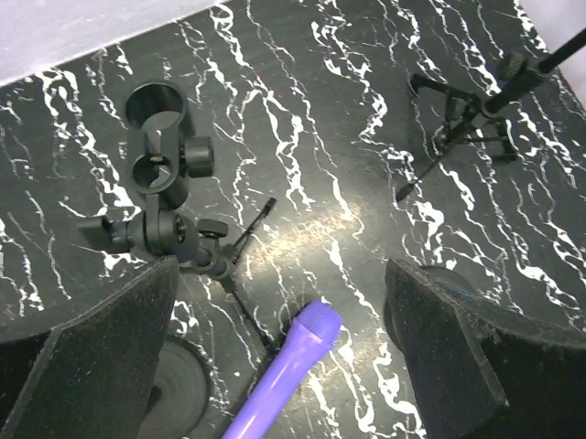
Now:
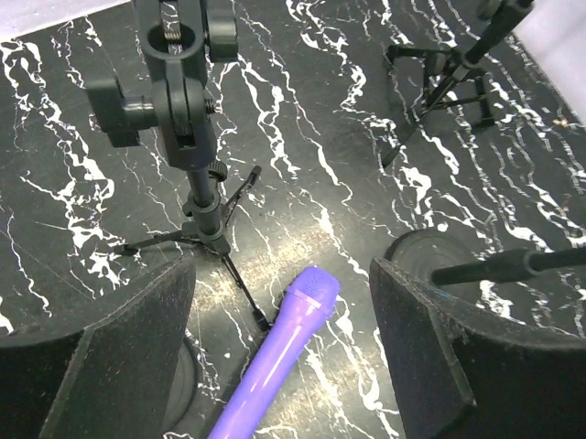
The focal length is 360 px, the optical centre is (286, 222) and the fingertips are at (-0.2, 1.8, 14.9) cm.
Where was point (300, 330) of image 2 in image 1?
[302, 361]
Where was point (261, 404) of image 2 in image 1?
[265, 421]
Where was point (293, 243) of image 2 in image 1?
[303, 274]
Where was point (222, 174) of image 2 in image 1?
[221, 232]
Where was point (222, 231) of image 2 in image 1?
[228, 272]
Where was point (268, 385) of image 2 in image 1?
[272, 405]
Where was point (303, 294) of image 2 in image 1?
[306, 330]
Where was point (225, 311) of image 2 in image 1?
[237, 334]
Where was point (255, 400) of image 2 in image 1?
[260, 416]
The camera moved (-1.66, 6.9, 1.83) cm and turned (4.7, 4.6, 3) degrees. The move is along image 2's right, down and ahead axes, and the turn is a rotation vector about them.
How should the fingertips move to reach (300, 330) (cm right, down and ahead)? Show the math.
Same point in image 1: (302, 361)
Lens distortion: small
Without the rotation = (302, 361) rotated by (-4.7, -4.6, -3) degrees = (281, 396)
Parallax in y = 396 - 330 = 66 px
Pixels from centre = 396 - 222 = 174 px
Depth = (focal length · move down - pixels from centre · move ahead) / parallax = (360 · 6.9 - 174 · 1.83) / 66 = (2484 - 318.42) / 66 = 2165.58 / 66 = 32.8 cm
Right of the camera = (x - centre x) · depth / focal length = (300 - 286) · 32.8 / 360 = 1.3 cm
Down from the camera = (y - centre y) · depth / focal length = (330 - 222) · 32.8 / 360 = 9.8 cm
From the fingertips = (right, down, depth) - fingertips = (1.3, 9.8, 32.8) - (-0.2, 1.8, 14.9) = (1.5, 8.0, 17.9) cm
Between the fingers? no
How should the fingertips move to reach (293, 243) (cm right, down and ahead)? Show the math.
Same point in image 1: (303, 274)
Lens distortion: small
Without the rotation = (303, 274) rotated by (-4.7, -4.6, -3) degrees = (278, 304)
Parallax in y = 304 - 243 = 61 px
Pixels from centre = 304 - 222 = 82 px
Depth = (focal length · move down - pixels from centre · move ahead) / parallax = (360 · 6.9 - 82 · 1.83) / 61 = (2484 - 150.06) / 61 = 2333.94 / 61 = 38.3 cm
Right of the camera = (x - centre x) · depth / focal length = (293 - 286) · 38.3 / 360 = 0.7 cm
Down from the camera = (y - centre y) · depth / focal length = (243 - 222) · 38.3 / 360 = 2.2 cm
From the fingertips = (right, down, depth) - fingertips = (0.7, 2.2, 38.3) - (-0.2, 1.8, 14.9) = (0.9, 0.4, 23.4) cm
Between the fingers? no
